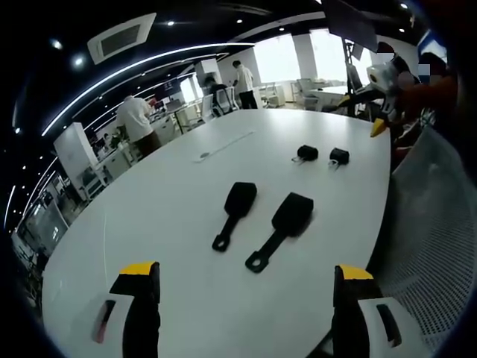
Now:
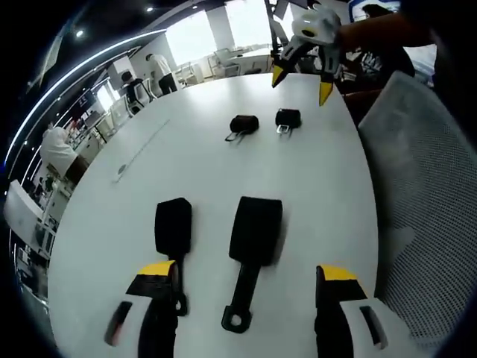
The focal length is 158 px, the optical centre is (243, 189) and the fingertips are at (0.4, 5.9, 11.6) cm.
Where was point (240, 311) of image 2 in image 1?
[262, 256]
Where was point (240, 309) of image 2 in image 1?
[263, 255]
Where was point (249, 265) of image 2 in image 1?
[280, 230]
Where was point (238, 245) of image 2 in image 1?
[278, 217]
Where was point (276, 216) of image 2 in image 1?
[307, 206]
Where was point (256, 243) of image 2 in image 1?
[290, 217]
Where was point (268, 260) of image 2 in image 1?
[293, 233]
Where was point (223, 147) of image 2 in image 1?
[288, 164]
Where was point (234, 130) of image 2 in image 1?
[299, 154]
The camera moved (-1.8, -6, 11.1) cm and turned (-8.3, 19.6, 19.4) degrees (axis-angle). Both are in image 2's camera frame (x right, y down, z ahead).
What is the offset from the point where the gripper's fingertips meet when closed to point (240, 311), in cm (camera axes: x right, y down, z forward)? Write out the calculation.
In image 1: (262, 256)
Lens distortion: too large to triangulate
Depth by eye: about 13.2 cm
Right of the camera: about -0.3 cm
Down from the camera: about 12.9 cm
From the fingertips = (right, down, depth) - fingertips = (-0.3, 12.9, 13.2) - (0.4, 5.9, 11.6) = (-0.7, 7.0, 1.6) cm
Between the fingers? no
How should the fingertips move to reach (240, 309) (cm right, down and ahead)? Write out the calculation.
In image 1: (263, 255)
Lens distortion: too large to triangulate
Depth by eye: about 13.3 cm
Right of the camera: about -0.3 cm
Down from the camera: about 12.8 cm
From the fingertips = (right, down, depth) - fingertips = (-0.3, 12.8, 13.3) - (0.4, 5.9, 11.6) = (-0.7, 6.9, 1.7) cm
Between the fingers? no
